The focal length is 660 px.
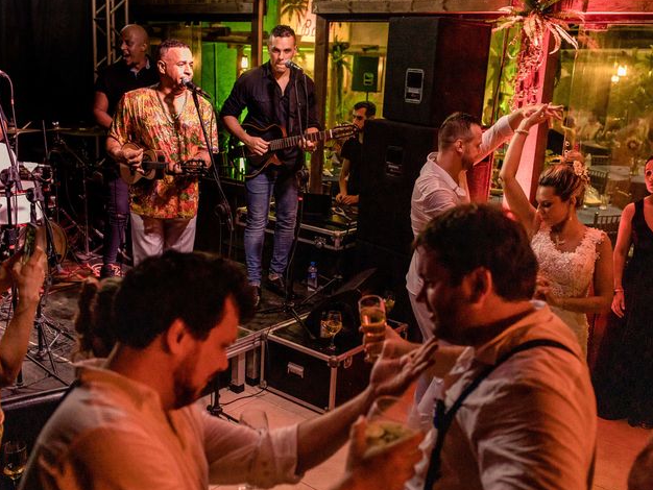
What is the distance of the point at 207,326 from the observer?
1.39 m

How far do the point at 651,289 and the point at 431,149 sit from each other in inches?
67.3

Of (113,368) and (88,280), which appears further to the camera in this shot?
(88,280)

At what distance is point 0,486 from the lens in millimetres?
3168

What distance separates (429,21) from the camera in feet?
15.1

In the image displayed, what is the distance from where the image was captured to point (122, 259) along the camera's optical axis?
6554 millimetres

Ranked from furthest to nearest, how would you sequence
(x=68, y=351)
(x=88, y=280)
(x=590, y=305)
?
(x=68, y=351) > (x=590, y=305) > (x=88, y=280)

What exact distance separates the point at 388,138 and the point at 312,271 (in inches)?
52.4

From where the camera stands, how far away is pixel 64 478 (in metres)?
1.22

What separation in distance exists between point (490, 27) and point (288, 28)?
151cm

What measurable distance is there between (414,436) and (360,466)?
122 mm

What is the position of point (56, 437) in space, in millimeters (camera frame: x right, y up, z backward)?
(-507, -362, -1240)

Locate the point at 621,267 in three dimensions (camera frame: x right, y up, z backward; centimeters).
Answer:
(195, -15, -435)

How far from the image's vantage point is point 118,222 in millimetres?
5749

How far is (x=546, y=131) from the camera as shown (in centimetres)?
512

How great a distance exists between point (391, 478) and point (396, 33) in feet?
13.6

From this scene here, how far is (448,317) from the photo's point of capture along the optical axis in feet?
4.91

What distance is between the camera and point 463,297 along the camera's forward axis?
1.47 m

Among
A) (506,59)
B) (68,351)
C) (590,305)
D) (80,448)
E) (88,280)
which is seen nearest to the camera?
(80,448)

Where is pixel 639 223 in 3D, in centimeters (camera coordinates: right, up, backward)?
(203, 14, -426)

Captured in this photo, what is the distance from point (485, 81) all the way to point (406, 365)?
383 centimetres

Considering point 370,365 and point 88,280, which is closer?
point 88,280

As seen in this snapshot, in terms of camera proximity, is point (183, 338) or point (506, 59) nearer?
point (183, 338)
